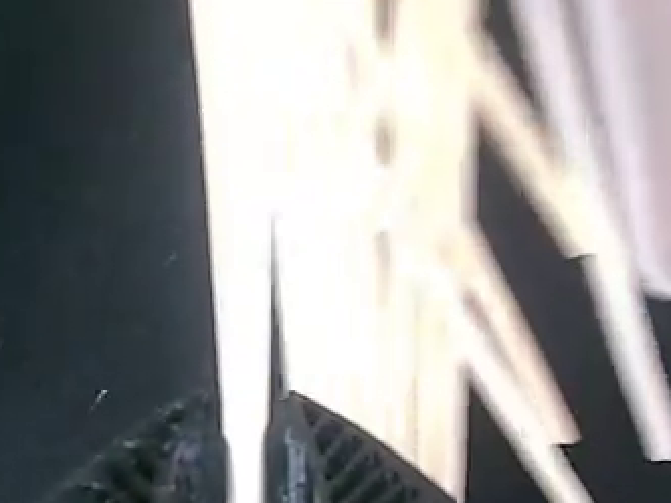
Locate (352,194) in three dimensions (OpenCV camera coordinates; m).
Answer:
(0.004, -0.012, 0.195)

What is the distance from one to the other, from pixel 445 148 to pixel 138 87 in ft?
0.214

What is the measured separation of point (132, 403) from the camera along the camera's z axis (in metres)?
0.194

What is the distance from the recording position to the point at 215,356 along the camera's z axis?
196mm

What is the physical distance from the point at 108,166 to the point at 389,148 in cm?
5.8

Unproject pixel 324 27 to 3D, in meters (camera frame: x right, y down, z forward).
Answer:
(-0.002, -0.045, 0.189)

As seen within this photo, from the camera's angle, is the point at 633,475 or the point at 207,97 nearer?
the point at 207,97

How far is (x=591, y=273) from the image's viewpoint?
0.687 feet

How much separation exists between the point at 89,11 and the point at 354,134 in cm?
5.8

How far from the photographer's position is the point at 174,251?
0.625ft

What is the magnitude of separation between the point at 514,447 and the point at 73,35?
0.432ft

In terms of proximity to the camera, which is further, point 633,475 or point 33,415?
point 633,475

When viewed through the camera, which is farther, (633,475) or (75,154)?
(633,475)

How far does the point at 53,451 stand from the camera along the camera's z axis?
19.2 cm

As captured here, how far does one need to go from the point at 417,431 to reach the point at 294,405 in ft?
0.274

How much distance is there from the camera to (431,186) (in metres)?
0.199

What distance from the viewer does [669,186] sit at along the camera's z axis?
0.656 ft

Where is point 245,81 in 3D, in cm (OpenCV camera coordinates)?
(-1.8, -3.4, 18.6)

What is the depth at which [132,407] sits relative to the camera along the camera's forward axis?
0.194 metres

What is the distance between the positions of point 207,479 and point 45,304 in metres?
0.083

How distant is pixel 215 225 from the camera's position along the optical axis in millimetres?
191
